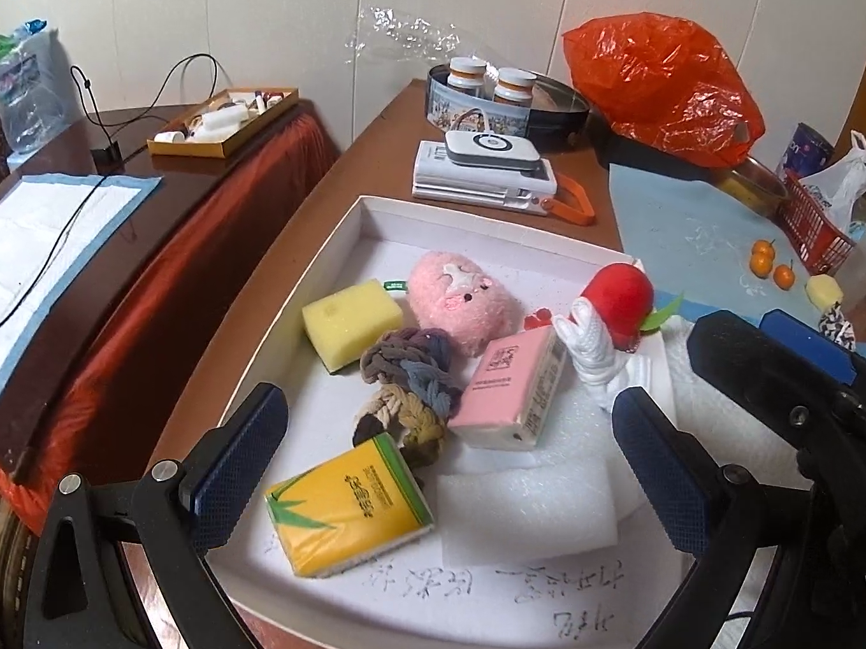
> Which is farther out, the pink tissue pack at (505, 400) or the yellow tissue pack at (350, 509)?
the pink tissue pack
> Could you tell me how long the pink tissue pack at (505, 400) is in the real world, in mm?
80mm
> I'm trying to tell which is farther from the camera, the yellow sponge at (350, 320) or the white tray at (399, 613).
the yellow sponge
